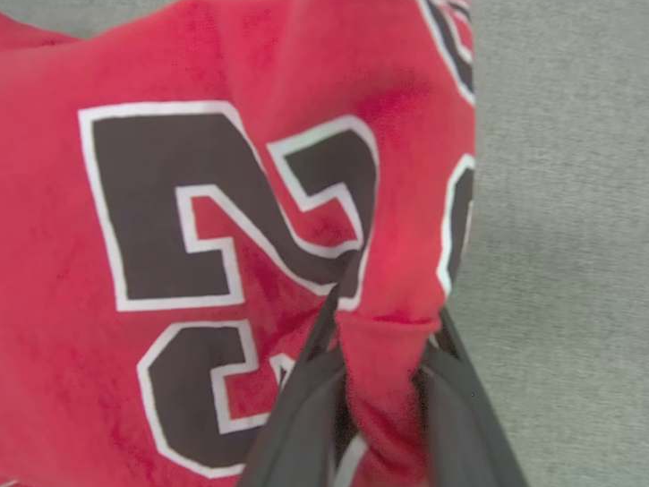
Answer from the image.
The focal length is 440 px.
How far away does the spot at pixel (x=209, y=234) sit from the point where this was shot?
About 10.1 centimeters
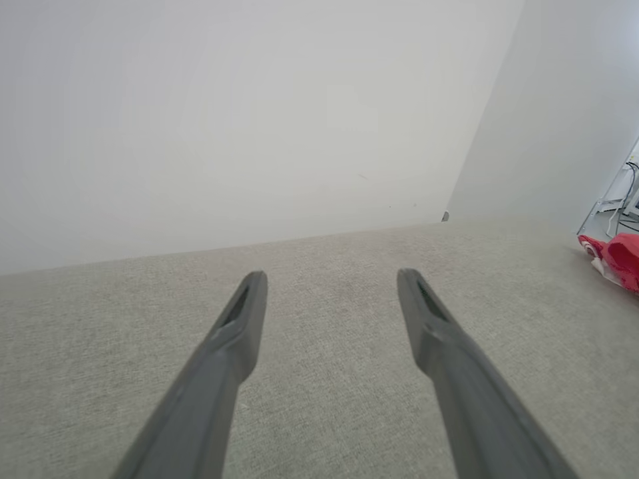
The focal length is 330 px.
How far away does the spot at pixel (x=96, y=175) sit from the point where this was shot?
About 38.7 centimeters
